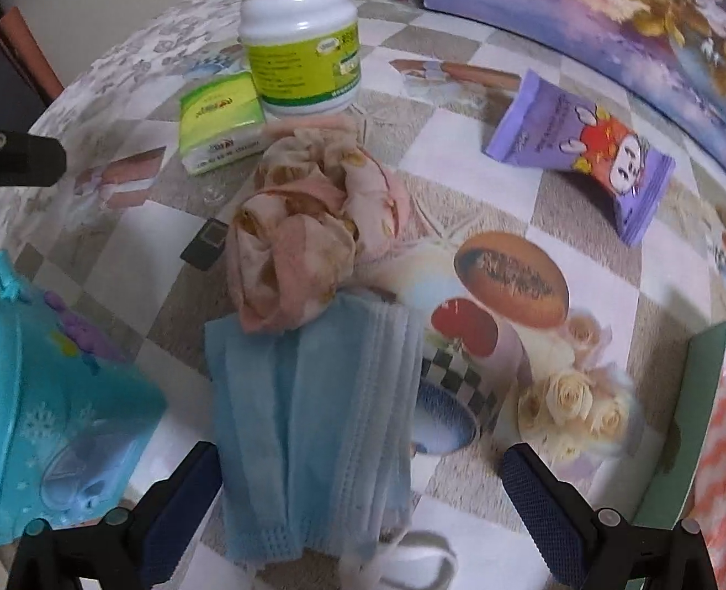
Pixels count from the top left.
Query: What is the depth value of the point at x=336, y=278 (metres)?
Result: 0.10 m.
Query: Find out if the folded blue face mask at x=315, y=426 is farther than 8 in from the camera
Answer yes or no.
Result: No.
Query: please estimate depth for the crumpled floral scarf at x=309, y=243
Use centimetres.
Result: 10 cm.
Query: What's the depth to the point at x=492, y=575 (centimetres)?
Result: 9 cm.
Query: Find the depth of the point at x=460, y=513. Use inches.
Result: 4 in.
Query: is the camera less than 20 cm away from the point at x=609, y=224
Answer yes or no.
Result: Yes.
